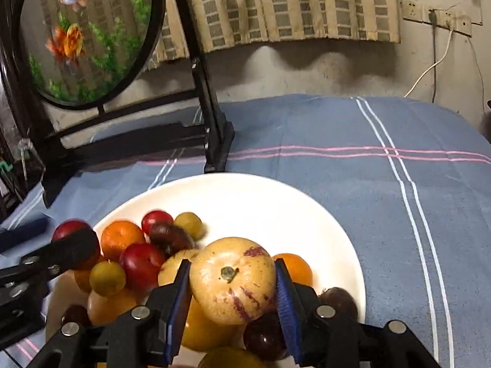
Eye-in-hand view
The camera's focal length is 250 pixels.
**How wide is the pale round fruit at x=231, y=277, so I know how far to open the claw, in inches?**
About 1.5 inches across.

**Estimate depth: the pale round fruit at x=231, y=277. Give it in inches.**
About 3.8 inches from the camera.

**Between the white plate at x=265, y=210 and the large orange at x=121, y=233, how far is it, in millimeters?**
I get 133 millimeters.

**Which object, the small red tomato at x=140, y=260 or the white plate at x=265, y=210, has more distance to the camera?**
The white plate, it's more distant.

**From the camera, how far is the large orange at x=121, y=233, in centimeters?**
Roughly 20.6 centimeters.

